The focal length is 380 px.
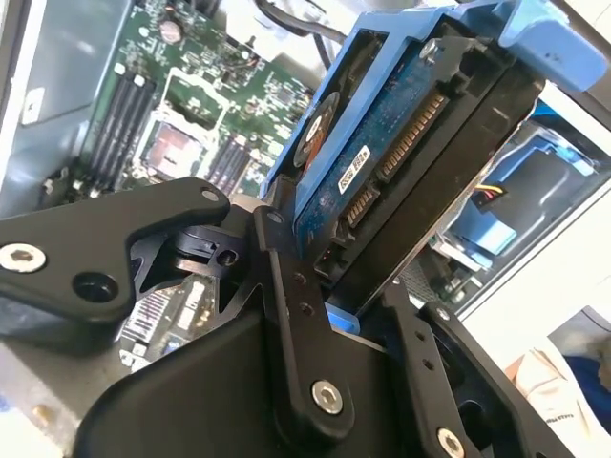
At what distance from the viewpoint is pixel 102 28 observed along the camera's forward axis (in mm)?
333

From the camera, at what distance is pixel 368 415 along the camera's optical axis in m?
0.07

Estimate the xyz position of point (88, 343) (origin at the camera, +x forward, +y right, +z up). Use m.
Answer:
(0.062, -0.036, -0.018)

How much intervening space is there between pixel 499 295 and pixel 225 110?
1.079 ft

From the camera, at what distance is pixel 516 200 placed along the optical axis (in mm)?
361

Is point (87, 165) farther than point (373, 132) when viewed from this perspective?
Yes

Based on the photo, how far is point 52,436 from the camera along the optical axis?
0.06 meters

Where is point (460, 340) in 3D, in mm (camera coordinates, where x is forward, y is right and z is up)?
(104, 43, -30)

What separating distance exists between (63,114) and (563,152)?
44.2 centimetres

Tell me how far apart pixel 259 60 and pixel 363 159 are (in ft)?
1.06

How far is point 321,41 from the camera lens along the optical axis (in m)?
0.37

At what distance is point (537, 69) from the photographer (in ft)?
0.25

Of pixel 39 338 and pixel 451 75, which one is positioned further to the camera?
pixel 451 75

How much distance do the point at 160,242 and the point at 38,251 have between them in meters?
0.03

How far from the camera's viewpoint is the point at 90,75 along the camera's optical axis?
0.36 metres

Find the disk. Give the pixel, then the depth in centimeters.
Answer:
(401, 154), 9.4 centimeters

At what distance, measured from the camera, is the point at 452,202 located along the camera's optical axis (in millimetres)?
92

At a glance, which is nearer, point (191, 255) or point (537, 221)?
point (191, 255)
